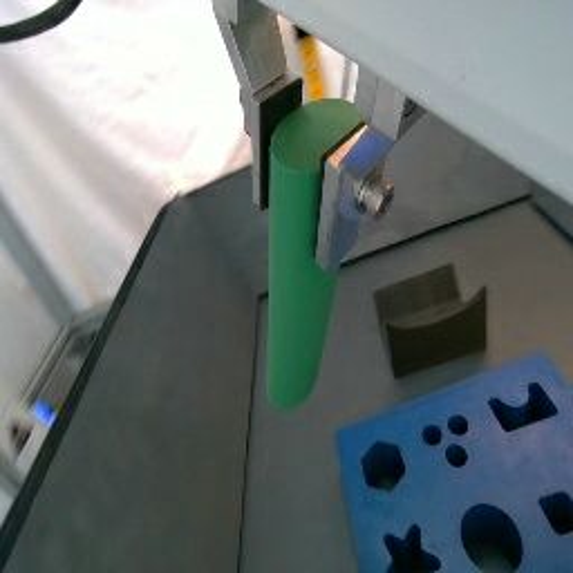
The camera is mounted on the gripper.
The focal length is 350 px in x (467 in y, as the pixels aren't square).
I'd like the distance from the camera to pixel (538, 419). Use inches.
13.9 inches

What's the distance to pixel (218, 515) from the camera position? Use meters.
0.400 meters

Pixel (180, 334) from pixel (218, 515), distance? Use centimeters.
20.4 centimeters

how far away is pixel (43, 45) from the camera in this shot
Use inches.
27.9 inches

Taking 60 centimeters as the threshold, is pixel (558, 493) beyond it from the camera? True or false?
False

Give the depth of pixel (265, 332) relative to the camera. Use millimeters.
622 millimeters

